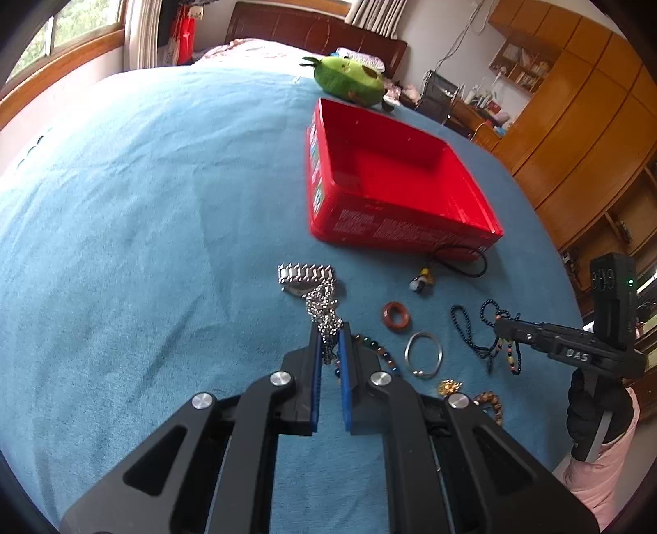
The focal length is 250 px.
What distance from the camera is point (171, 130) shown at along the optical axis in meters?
0.283

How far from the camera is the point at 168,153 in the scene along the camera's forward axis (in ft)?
0.842

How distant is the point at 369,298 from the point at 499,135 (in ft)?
7.982

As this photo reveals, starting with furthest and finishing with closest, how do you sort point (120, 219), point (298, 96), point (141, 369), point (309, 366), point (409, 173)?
1. point (298, 96)
2. point (409, 173)
3. point (120, 219)
4. point (141, 369)
5. point (309, 366)

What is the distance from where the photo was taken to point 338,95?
502mm

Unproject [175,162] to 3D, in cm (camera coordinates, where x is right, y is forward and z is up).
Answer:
(-19.4, 25.3, 13.6)

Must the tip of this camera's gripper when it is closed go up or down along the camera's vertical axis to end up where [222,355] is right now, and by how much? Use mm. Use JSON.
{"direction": "down", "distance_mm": 30}

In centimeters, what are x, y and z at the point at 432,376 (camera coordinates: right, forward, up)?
(10.0, 21.9, -10.5)

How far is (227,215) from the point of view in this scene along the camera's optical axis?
0.780 ft

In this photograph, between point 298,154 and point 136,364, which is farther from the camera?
point 298,154

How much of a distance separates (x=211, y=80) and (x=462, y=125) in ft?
7.673

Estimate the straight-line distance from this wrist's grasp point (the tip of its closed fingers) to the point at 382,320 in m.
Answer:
0.115

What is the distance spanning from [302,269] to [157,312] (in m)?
0.130

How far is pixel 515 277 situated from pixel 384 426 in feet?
1.452

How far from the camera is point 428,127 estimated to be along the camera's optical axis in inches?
24.30

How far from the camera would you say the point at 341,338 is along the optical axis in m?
0.103

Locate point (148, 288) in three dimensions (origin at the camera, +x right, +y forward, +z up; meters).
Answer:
(-0.153, 0.173, -0.016)

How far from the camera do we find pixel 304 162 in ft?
1.059

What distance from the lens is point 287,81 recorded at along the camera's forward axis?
49.4cm

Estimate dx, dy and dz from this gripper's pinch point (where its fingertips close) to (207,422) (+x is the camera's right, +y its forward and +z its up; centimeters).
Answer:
(-3.3, -7.7, -0.6)

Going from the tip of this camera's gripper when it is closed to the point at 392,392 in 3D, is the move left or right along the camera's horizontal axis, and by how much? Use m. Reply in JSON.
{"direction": "right", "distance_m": 0.020}

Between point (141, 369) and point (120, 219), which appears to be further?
point (120, 219)

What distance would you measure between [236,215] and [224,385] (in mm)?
163

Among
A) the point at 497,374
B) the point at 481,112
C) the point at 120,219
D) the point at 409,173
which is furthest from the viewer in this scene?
the point at 481,112

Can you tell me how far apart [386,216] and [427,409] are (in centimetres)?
19.6

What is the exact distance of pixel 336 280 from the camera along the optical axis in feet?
0.781

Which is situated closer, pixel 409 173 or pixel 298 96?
pixel 409 173
